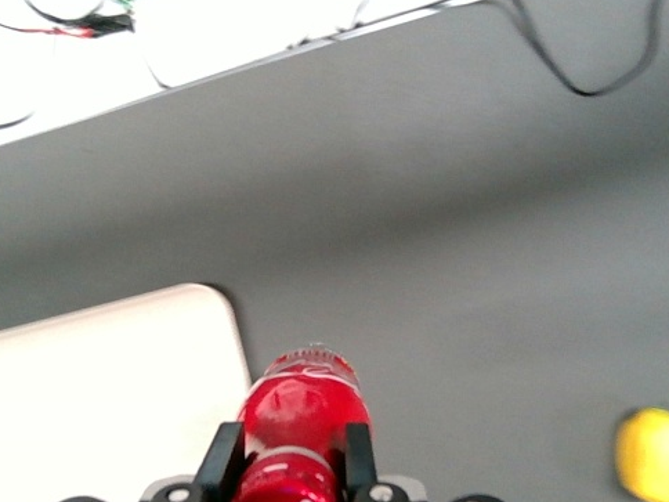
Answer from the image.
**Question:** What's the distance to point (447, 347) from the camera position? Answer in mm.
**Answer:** About 492 mm.

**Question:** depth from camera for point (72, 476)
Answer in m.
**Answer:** About 0.490 m.

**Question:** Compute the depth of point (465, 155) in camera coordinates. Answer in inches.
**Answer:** About 19.6 in.

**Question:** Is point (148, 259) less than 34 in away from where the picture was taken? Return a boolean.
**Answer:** True

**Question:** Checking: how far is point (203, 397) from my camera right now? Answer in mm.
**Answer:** About 491 mm.

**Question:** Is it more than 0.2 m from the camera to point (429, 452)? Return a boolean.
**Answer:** True

